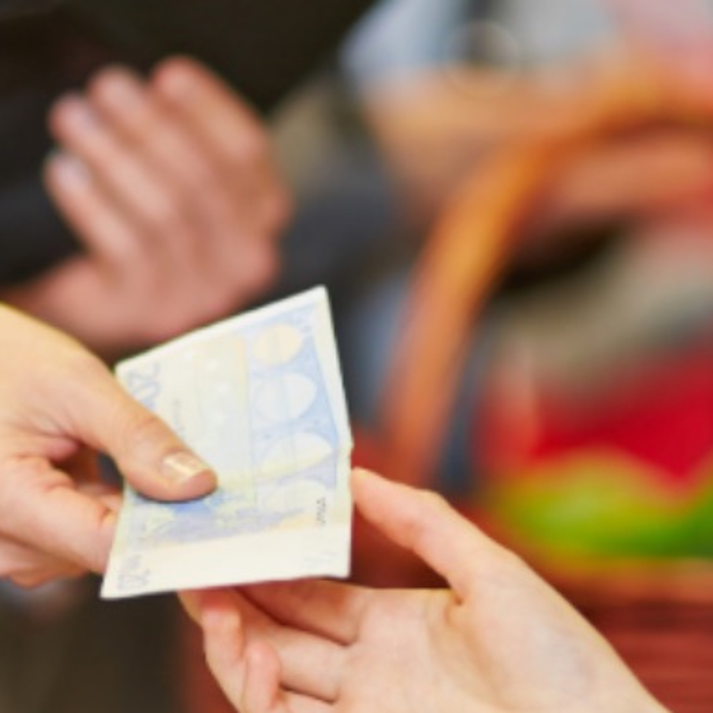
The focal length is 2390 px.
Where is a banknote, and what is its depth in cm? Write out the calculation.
Location: (251, 452)
Opposite edges: (202, 587), (295, 295)
Apparent size = √((295 − 202)² + (587 − 295)²) = 306 px
True size ≈ 12.0 cm
Depth = focal length × true size / apparent size = 2390 × 12.0 / 306 = 93.7 cm
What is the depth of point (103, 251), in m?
1.23
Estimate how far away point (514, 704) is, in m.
0.91
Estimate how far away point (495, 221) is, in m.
1.21
